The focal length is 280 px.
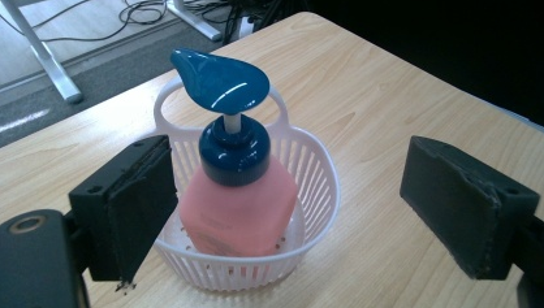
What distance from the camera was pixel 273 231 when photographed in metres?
0.172

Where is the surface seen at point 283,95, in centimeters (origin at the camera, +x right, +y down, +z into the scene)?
(1.4, -7.6, 36.5)

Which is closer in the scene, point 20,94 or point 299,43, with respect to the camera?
point 299,43

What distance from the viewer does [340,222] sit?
26.2 cm

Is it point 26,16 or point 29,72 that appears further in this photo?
point 26,16

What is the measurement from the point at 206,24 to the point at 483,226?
5.727 ft

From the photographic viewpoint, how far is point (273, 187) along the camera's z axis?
165 mm

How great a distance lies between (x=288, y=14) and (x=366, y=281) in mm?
1418

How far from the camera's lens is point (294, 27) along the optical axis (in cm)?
46.5

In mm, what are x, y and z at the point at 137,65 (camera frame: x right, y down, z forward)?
(-658, -432, 1363)

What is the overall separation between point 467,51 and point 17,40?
6.498 feet

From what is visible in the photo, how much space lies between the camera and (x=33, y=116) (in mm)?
1139

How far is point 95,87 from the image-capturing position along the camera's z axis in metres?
1.257

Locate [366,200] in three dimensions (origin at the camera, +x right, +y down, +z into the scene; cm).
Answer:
(9.3, 4.6, 27.7)

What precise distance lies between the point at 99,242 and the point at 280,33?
1.470 ft

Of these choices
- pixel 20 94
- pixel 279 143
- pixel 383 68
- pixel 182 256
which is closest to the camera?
pixel 182 256

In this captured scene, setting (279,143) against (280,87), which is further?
(280,87)

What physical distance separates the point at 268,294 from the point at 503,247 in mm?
188

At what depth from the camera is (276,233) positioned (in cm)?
17.6

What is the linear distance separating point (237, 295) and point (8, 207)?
0.748ft

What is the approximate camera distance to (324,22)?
18.83 inches

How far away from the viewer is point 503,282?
236 millimetres

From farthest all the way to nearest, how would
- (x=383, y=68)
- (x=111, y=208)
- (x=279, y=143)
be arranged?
(x=383, y=68), (x=279, y=143), (x=111, y=208)
